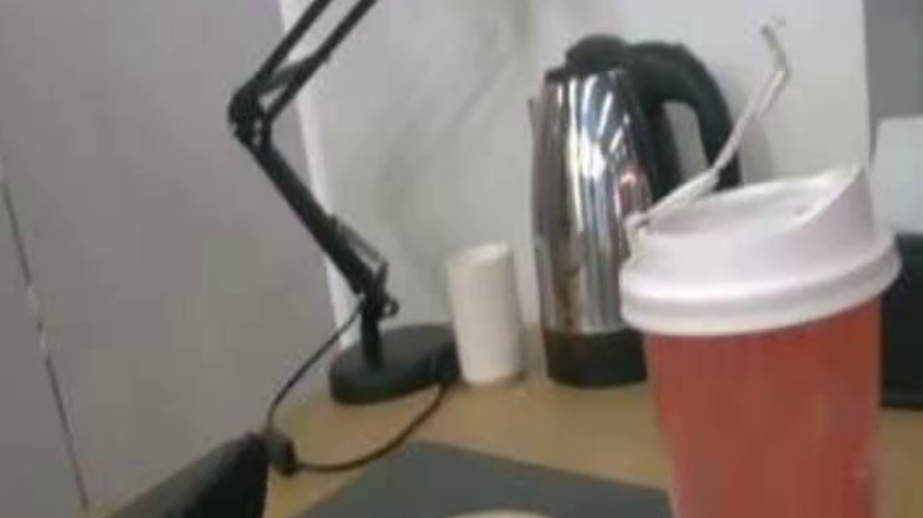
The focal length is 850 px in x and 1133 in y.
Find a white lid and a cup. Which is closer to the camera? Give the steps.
White lid: pixel (781, 252), depth ~ 24.0 cm
Cup: pixel (485, 313), depth ~ 82.3 cm
Comparison: 24.0 < 82.3
Answer: white lid
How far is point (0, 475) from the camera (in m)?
1.12
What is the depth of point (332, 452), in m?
0.79
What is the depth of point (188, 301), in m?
1.22
